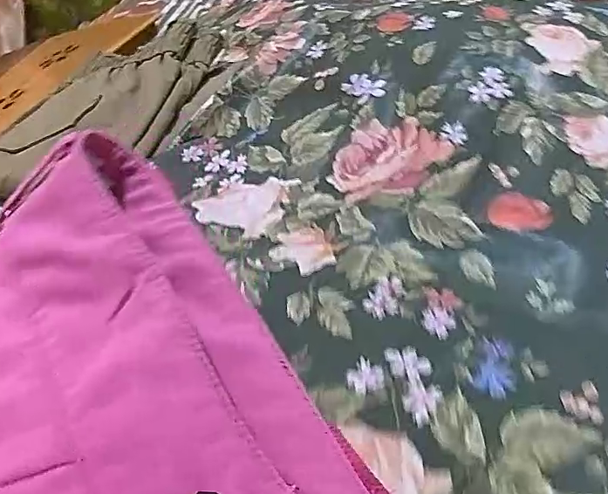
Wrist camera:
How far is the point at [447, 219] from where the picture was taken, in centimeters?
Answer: It's about 22.9cm away.
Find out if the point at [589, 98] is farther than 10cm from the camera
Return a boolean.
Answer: true
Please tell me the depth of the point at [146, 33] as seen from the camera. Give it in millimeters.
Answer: Roughly 845mm from the viewpoint.
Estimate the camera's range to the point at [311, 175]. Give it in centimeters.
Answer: 29.0cm from the camera.
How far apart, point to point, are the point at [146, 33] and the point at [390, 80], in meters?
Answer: Best guess: 0.688m.
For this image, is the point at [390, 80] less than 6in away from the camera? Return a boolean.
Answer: false
